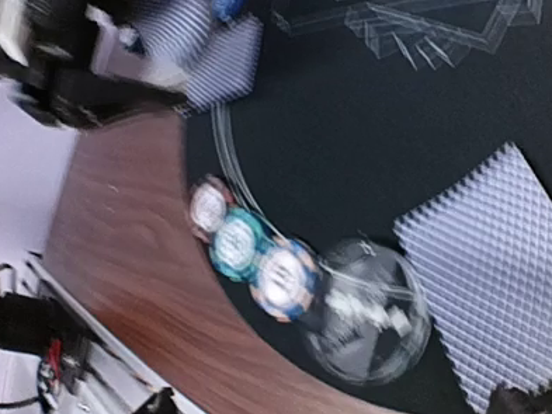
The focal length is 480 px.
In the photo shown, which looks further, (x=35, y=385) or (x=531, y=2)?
(x=35, y=385)

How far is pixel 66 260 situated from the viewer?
0.513 metres

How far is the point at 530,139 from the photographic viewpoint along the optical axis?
0.548ft

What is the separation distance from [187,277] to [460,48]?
223 mm

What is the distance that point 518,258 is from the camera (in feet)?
0.521

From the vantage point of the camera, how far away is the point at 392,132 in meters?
0.219

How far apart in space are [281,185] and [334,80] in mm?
66

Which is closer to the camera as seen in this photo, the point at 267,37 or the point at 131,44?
the point at 267,37

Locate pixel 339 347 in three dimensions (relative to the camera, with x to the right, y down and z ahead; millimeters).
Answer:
(27, 63, 206)

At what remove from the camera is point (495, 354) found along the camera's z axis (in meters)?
0.156

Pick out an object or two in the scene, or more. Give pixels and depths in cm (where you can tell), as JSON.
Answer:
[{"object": "gripped card", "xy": [170, 0], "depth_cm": 24.2}, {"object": "round black mat", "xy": [547, 100], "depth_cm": 16.4}, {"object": "brown bench", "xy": [141, 254], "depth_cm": 37.6}, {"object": "clear round puck", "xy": [364, 316]}, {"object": "face-down playing card", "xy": [511, 278], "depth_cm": 15.9}]

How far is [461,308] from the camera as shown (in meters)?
0.171

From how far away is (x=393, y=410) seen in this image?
18.4cm

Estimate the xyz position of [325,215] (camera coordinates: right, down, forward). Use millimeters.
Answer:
(25, 4, 238)

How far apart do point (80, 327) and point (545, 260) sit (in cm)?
40.0

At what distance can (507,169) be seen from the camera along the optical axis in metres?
0.170

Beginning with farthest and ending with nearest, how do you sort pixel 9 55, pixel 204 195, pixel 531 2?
pixel 204 195 > pixel 9 55 > pixel 531 2

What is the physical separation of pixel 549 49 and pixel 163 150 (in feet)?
1.012
